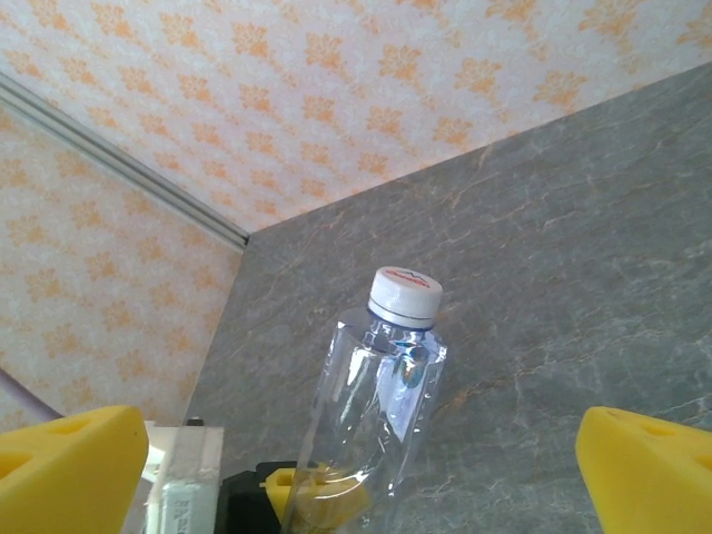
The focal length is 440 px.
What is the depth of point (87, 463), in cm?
7.5
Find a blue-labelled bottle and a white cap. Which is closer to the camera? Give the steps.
Blue-labelled bottle: pixel (376, 392), depth: about 21.3 cm
White cap: pixel (406, 295), depth: about 19.1 cm
Comparison: 19.1 < 21.3
Answer: white cap
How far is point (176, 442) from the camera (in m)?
0.209
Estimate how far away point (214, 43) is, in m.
0.555
